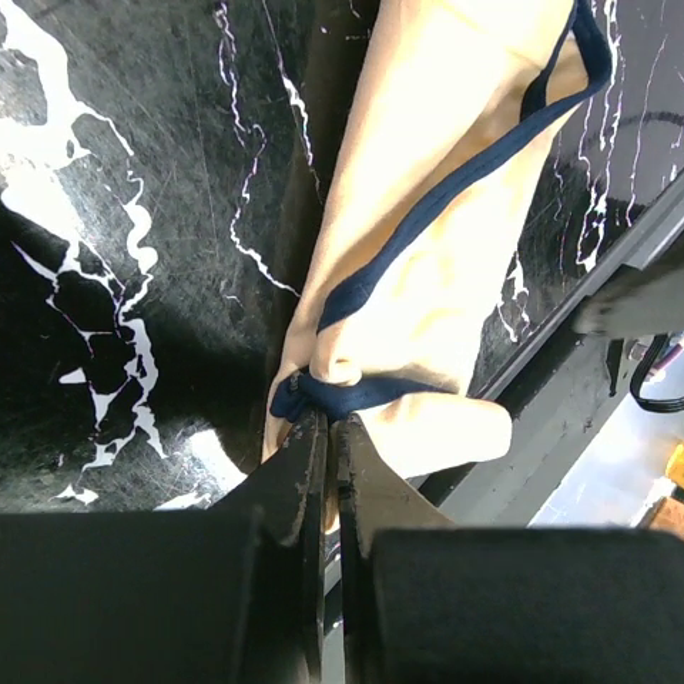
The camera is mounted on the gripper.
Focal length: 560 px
Input: Which way is the cloth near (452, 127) from the gripper, left or right? Answer in JSON.
Output: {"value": "right"}
Input: Guess how far the cloth is from the lens. Answer in millimetres. Answer in JSON.
Output: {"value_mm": 133}
